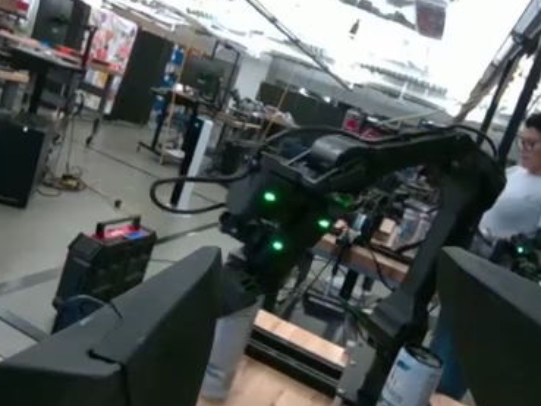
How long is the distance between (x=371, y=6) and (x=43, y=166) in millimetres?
3583

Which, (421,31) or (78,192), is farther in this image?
(421,31)

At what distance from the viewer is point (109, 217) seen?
12.651 feet

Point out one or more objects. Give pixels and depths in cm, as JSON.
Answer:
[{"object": "seated person", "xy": [532, 198], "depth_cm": 187.3}]

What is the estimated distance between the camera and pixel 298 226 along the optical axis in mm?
542

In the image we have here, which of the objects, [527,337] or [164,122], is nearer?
[527,337]

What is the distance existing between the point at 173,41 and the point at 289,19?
4.385 ft

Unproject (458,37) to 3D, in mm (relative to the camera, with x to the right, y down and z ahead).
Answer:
(1980, -1748, 4848)

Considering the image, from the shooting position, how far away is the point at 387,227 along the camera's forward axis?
75.29 inches

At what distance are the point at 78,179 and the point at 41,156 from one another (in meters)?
0.832

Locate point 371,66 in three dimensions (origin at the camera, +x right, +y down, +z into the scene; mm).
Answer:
(1120, -1507, 5147)

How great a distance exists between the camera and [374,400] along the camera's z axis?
28.45 inches

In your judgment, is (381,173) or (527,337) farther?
(381,173)

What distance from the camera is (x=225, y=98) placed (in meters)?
5.407

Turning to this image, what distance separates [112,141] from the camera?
222.80 inches

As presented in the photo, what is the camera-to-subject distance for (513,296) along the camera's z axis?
77 millimetres

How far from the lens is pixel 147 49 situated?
213.76 inches

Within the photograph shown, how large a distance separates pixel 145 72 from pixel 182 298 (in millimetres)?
5792
